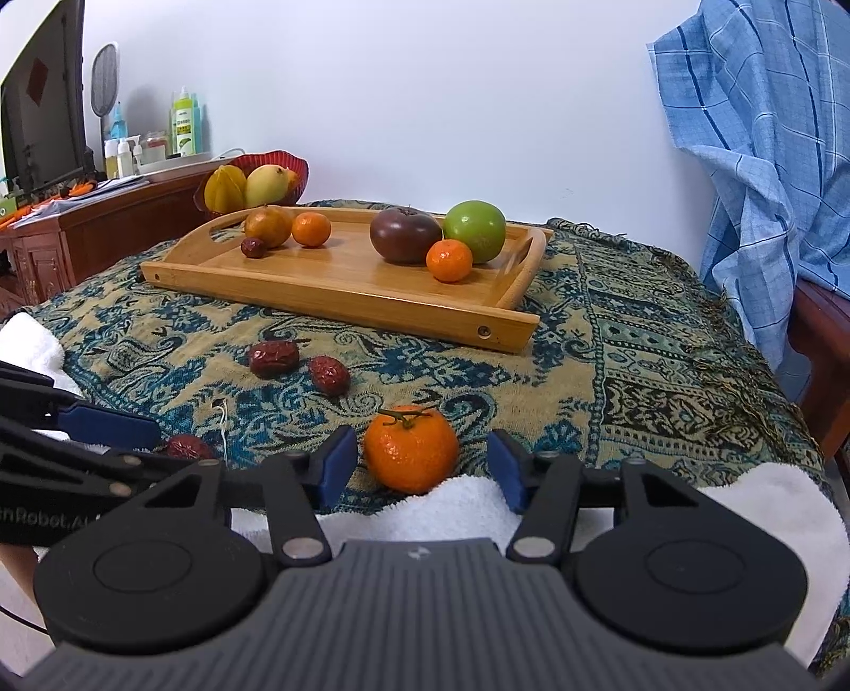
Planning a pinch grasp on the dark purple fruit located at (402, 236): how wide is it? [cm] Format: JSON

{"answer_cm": 6.5}

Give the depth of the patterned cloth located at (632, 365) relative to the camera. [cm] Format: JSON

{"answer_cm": 23.5}

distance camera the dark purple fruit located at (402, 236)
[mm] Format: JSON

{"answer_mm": 334}

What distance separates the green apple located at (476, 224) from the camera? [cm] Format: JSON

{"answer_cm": 32.9}

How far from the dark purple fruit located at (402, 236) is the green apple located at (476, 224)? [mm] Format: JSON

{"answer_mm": 64}

